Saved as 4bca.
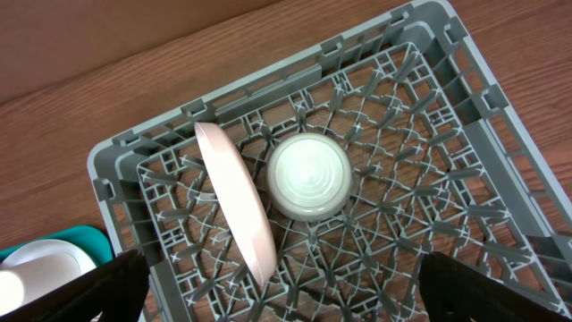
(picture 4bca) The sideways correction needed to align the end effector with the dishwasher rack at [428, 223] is 20 centimetres to the right.
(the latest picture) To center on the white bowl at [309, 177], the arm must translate right.
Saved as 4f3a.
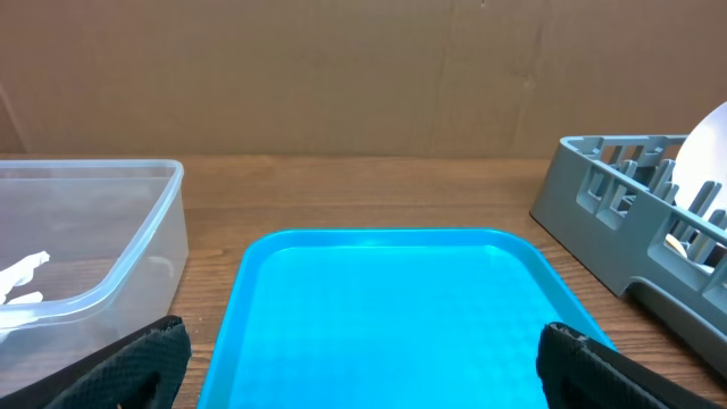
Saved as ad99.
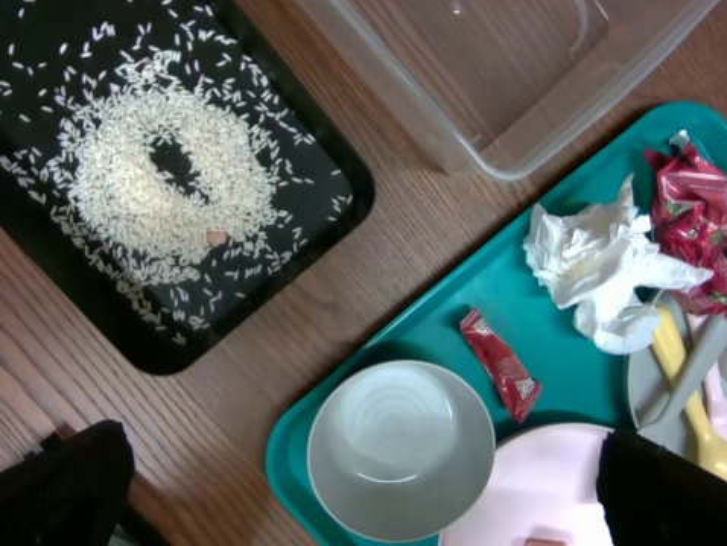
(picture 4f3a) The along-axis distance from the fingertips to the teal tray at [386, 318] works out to 17 centimetres.
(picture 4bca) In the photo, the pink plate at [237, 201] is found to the left of the gripper.
